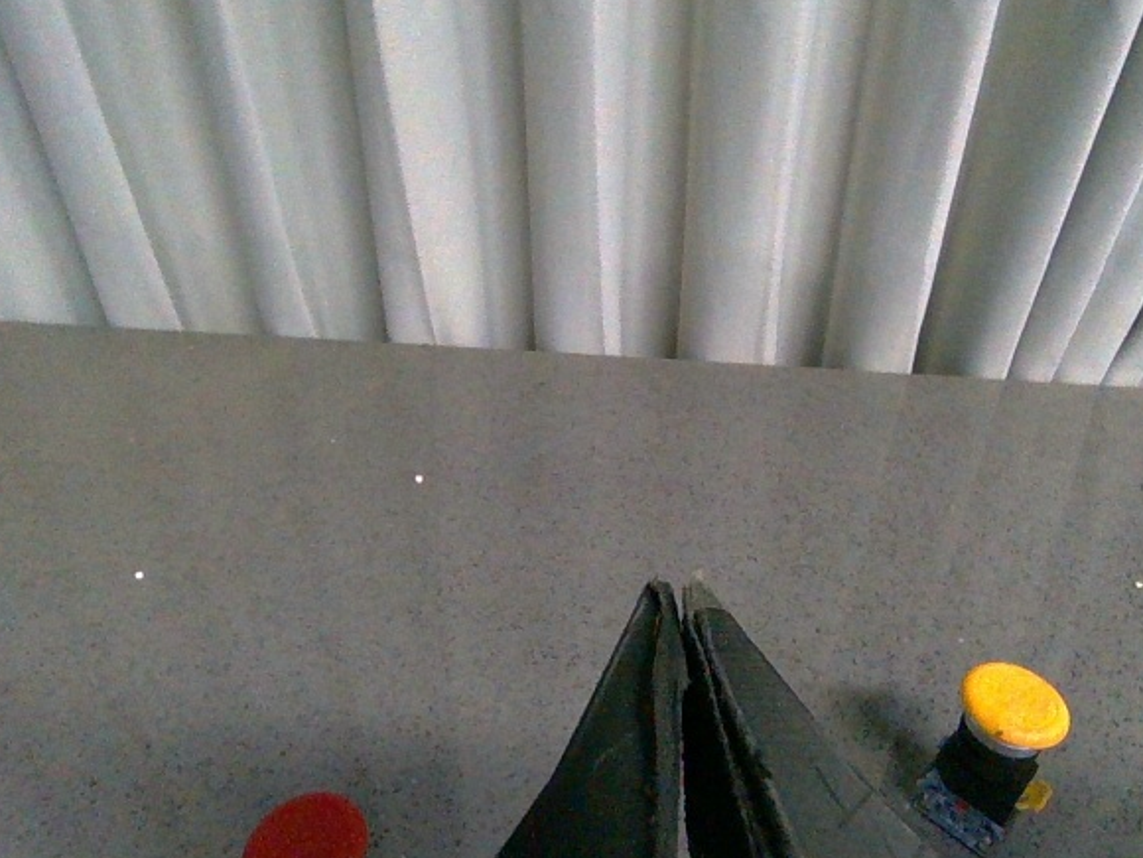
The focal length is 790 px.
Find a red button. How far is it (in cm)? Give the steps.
Position in the image: (304, 849)
Opposite edges: (245, 847), (367, 847)
Span in the image = 367 - 245 = 122 px
Actual span ≈ 3.6 cm
Distance from the camera = focal length · actual span / span in the image = 790 · 3.6 / 122 = 23.3 cm
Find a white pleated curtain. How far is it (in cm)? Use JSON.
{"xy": [604, 154], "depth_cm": 60.4}
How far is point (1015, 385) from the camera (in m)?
0.683
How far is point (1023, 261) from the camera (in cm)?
61.5
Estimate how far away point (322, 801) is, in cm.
24.5
